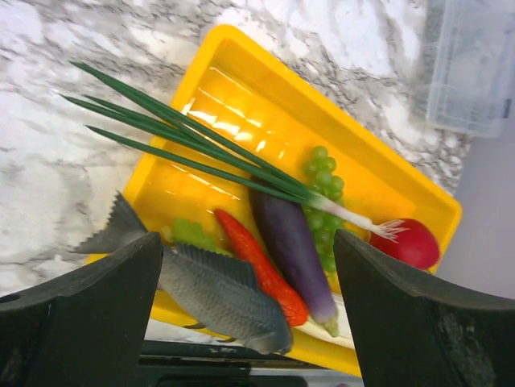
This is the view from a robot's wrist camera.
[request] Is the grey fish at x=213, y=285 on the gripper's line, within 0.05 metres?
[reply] no
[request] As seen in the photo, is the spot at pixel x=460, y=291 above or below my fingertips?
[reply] In the photo, the spot at pixel x=460, y=291 is below the fingertips.
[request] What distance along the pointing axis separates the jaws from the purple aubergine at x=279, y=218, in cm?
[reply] About 10.3 centimetres along the axis.
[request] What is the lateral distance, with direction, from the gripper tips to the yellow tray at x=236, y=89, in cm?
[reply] About 1.5 centimetres left, I think.
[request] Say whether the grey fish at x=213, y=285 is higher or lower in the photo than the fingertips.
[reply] The grey fish at x=213, y=285 is lower in the photo.
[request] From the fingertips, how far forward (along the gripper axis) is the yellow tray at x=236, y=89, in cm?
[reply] Roughly 20.9 centimetres ahead of the tips.
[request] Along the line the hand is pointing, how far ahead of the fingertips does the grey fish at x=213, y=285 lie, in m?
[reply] Roughly 0.026 metres.
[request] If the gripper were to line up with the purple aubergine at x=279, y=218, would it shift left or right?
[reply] I'd say right.
